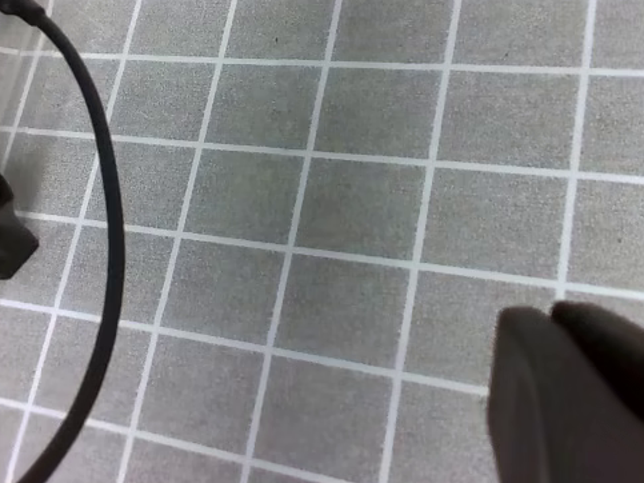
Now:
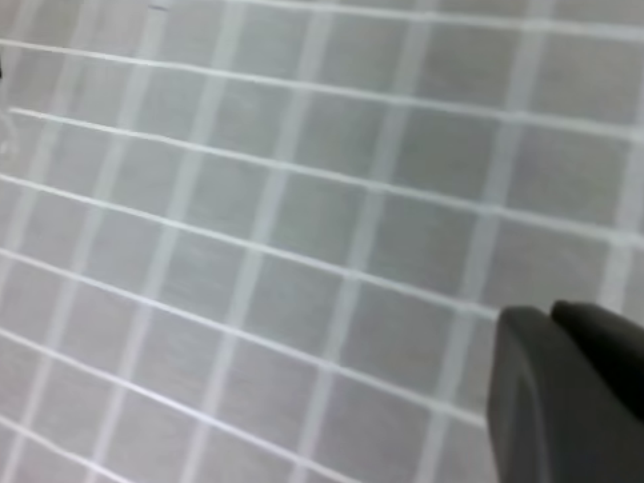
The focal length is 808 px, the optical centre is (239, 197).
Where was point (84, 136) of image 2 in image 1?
out of view
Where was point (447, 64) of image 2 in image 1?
[274, 25]
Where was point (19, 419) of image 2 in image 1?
out of view
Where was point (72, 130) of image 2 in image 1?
out of view
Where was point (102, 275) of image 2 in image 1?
out of view
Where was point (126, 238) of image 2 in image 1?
out of view
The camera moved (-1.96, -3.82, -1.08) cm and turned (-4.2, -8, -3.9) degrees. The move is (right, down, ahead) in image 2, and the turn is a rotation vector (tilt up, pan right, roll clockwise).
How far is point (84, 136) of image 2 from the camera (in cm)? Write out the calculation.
Match in image 1: out of view, so can't triangulate
Depth: about 42.0 cm
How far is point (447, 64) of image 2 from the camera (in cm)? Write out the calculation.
Match in image 1: (274, 25)
Lens distortion: small
Corrected for the turn = (274, 25) rotated by (4.2, 8, 3.9) degrees = (404, -35)
Shift in y = -35 - 64 = -99 px
Pixels from centre = -35 - 197 = -232 px
Depth = (focal length * move down - pixels from centre * move ahead) / shift = (808 * (-3.82) - (-232) * (-1.08)) / (-99) = (-3086.56 - 250.56) / (-99) = -3337.12 / (-99) = 33.7 cm
